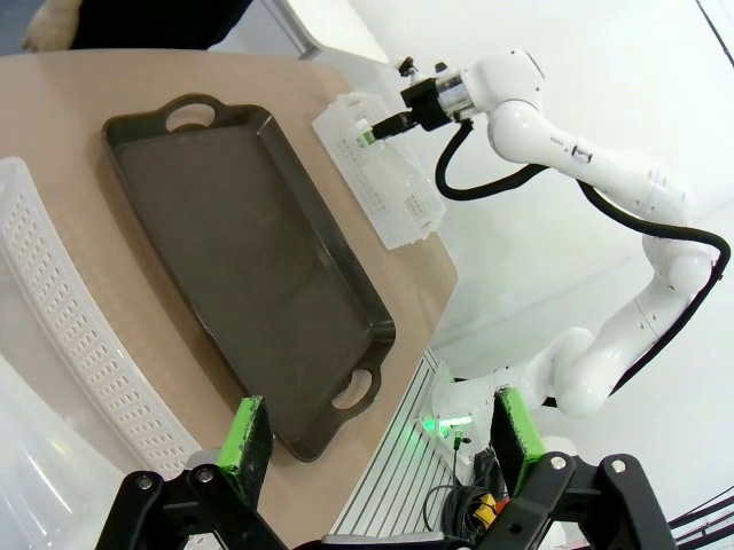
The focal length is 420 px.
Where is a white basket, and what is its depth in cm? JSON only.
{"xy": [398, 197], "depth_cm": 67.7}
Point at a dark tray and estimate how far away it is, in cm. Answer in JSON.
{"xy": [246, 235], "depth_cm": 46.1}
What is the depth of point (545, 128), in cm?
57.3
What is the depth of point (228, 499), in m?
0.082
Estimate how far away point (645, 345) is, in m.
0.663
